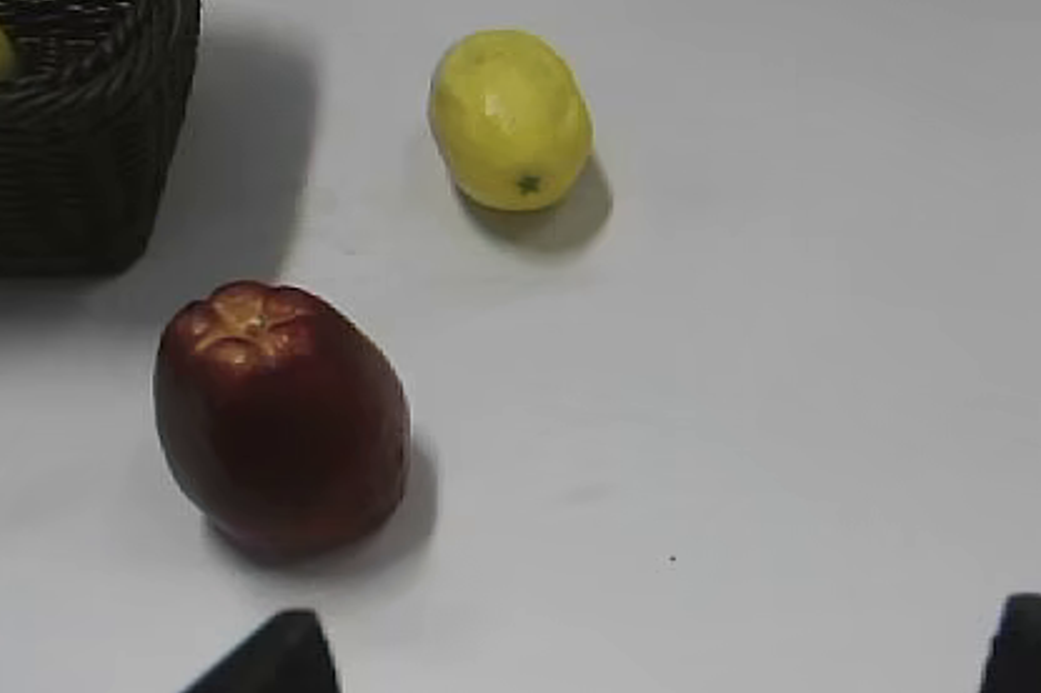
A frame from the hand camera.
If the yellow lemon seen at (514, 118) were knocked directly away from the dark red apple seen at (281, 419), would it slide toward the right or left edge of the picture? Right
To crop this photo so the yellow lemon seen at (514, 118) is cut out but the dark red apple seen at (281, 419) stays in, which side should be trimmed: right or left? Right
